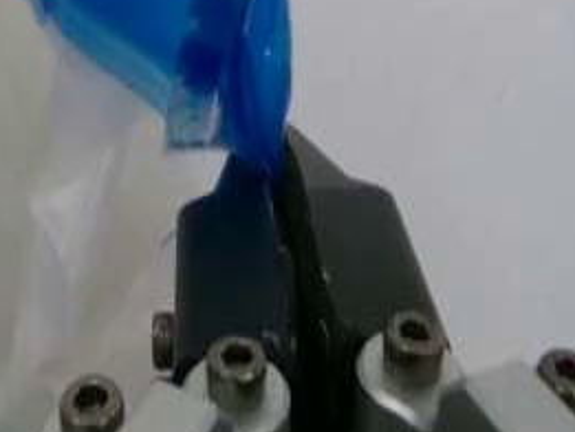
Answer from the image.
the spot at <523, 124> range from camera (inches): 14.6
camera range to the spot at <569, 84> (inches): 14.3
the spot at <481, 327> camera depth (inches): 15.6
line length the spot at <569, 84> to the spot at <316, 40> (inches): 4.8
